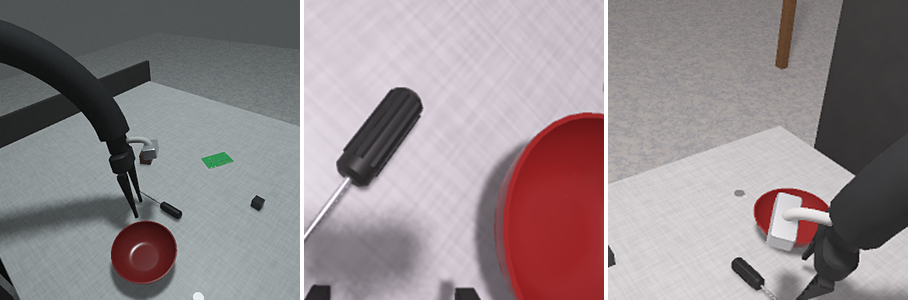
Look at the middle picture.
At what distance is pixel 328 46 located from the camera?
0.510 feet

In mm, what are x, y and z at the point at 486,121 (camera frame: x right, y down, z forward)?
(17, -18, 201)

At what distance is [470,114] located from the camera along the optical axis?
7.73 inches

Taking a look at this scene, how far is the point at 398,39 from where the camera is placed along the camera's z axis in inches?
7.06

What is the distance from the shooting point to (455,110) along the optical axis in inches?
7.51

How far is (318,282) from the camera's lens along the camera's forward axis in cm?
12.8

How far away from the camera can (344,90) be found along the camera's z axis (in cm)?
15.5

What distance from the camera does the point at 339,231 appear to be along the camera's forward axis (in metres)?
0.14

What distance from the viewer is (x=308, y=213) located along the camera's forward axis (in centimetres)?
13.2

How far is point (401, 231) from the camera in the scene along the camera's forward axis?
0.16 meters
